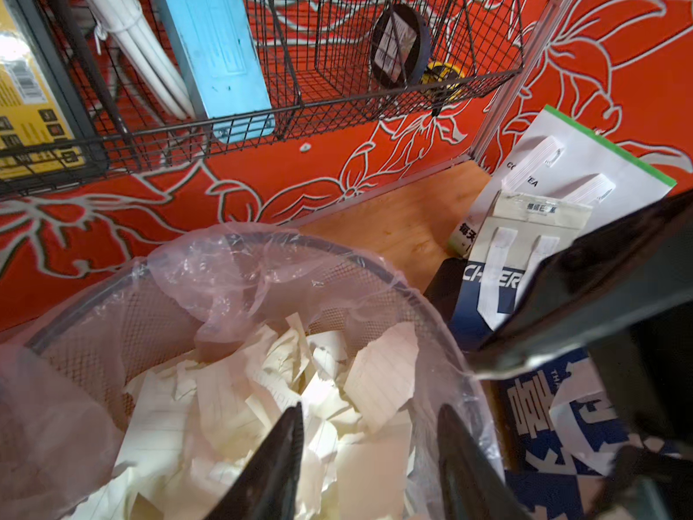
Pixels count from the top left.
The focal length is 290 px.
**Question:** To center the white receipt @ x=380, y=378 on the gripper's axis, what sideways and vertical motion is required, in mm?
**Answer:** Right by 8 mm / down by 77 mm.

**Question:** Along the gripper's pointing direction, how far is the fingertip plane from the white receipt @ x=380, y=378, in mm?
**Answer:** Approximately 83 mm.

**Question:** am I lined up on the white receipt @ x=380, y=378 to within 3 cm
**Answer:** No.

